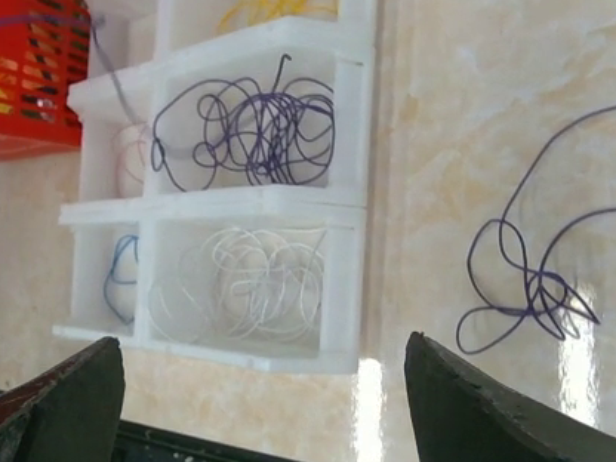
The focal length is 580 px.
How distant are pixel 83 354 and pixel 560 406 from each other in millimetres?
324

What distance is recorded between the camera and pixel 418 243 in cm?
42.9

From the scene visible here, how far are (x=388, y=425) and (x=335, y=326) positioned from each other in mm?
87

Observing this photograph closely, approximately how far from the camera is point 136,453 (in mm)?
580

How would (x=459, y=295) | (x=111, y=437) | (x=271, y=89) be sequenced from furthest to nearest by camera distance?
(x=271, y=89)
(x=459, y=295)
(x=111, y=437)

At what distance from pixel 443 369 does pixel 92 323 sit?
0.518 metres

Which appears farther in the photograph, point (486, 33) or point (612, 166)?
point (486, 33)

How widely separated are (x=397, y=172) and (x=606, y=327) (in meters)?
0.178

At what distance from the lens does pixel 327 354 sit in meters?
0.409

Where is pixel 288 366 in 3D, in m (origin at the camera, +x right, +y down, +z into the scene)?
(-0.014, 0.095, 0.400)

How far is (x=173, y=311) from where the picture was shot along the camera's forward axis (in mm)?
488

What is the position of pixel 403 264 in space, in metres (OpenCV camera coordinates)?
(0.070, 0.025, 0.433)

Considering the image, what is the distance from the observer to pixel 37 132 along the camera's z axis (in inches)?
23.84

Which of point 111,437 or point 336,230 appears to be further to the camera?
point 336,230

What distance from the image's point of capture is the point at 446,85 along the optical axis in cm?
43.1

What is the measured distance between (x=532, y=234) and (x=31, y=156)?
64.1 centimetres

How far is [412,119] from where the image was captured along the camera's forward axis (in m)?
0.444

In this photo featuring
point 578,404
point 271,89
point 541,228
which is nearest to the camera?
point 578,404

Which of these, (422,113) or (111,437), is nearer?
(111,437)

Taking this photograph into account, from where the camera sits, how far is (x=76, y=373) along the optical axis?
0.109m

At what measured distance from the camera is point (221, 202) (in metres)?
0.440

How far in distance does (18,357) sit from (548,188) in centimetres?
68.1

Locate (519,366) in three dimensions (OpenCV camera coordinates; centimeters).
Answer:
(13.6, 8.8, 37.6)
